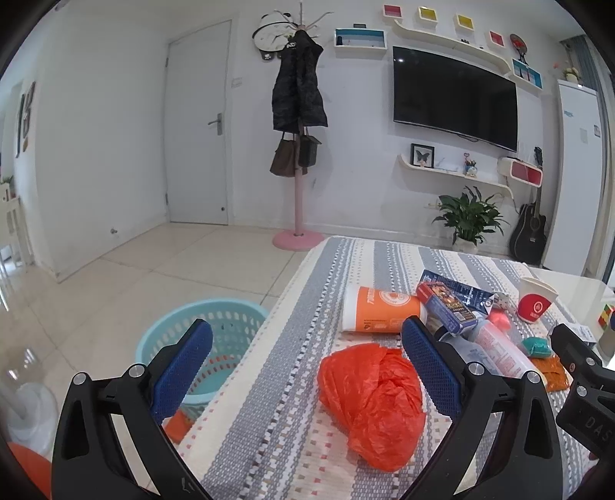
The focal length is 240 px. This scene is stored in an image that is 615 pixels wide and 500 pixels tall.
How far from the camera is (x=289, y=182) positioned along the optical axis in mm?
1791

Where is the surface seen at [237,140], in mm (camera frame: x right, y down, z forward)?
(-582, -937, 1735)

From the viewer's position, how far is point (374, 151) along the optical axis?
155.1 cm

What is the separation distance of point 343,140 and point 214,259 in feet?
4.00

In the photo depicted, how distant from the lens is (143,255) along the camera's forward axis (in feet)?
4.76

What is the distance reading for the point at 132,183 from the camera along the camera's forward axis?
163.6 centimetres

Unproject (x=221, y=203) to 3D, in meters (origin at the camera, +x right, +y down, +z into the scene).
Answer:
(-0.776, -0.459, 2.000)

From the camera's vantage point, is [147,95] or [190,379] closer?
[190,379]

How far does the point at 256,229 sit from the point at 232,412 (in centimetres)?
183.8

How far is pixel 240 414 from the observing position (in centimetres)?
19.2

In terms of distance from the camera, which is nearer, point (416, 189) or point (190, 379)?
point (190, 379)

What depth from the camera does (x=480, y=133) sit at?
4.011 feet

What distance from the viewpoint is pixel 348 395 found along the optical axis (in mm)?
179

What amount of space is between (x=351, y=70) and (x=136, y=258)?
81.79 inches

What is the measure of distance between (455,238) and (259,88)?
1854mm

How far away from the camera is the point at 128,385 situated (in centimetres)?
5.0

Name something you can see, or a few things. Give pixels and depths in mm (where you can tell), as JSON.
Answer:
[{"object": "light blue basket", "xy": [216, 348]}, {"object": "coat stand", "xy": [298, 154], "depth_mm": 1412}, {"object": "crumpled orange plastic bag", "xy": [375, 400], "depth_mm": 165}]

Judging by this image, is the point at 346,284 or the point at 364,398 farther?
the point at 346,284
